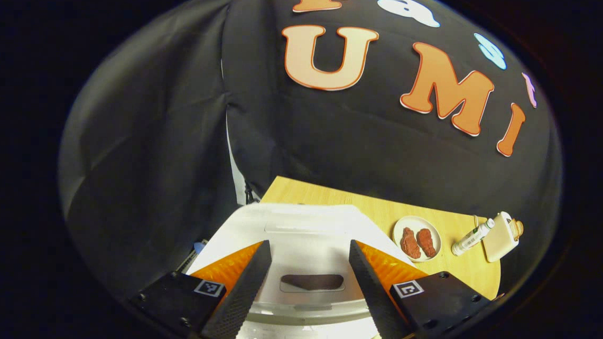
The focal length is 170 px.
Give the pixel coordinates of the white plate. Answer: (417, 238)
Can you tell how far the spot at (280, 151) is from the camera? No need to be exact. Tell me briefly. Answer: Roughly 80 cm.
